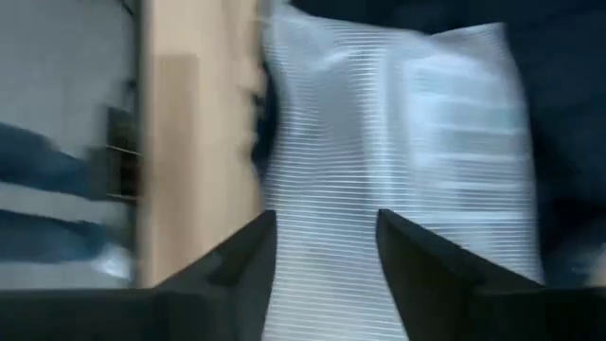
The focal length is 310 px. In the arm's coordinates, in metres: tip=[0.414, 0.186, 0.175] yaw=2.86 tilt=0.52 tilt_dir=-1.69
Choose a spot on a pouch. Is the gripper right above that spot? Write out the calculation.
Pouch: at (398, 142)
Spot straight below the gripper: (331, 221)
Error right in the picture: about 0.047 m
Error up in the picture: about 0.055 m
Picture right, in the arm's axes = (cos(yaw), sin(yaw)) = (cos(2.86), sin(2.86)) = (-0.961, 0.278)
Picture up, in the arm's axes = (-sin(yaw), cos(yaw)) = (-0.278, -0.961)
Move = error right * picture right + error up * picture up = 0.047 * (-0.961, 0.278) + 0.055 * (-0.278, -0.961) = (-0.060, -0.040) m
Goal = tip + move = (0.414, 0.186) + (-0.060, -0.040) = (0.354, 0.146) m
Length of the move = sqrt((-0.060)^2 + (-0.040)^2) = 0.072 m
Lined up (within 0.02 m)? 0.072 >= 0.02, so no
